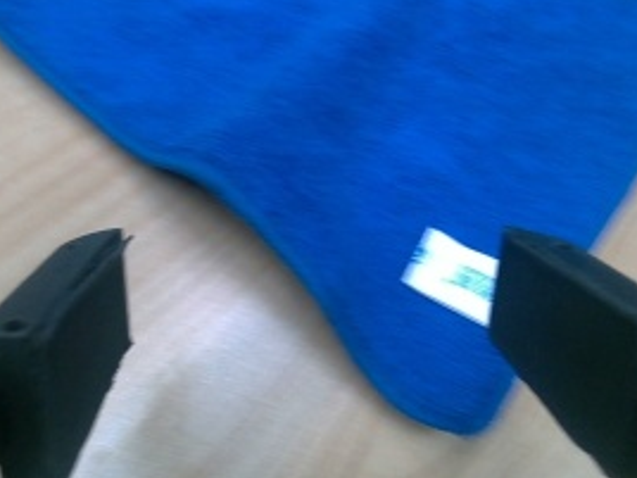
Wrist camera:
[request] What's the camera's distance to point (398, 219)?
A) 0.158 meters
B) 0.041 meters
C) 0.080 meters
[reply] A)
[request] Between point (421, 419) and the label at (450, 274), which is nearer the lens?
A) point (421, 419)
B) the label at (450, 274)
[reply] A)
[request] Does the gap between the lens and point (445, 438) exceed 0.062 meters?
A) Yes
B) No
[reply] A)
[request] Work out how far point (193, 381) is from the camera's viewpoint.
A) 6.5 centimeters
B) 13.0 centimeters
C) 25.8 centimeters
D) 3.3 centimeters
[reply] B)
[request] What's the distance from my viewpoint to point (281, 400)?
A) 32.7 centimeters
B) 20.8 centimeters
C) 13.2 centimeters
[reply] C)
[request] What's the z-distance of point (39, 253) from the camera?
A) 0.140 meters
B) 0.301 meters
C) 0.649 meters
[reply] A)
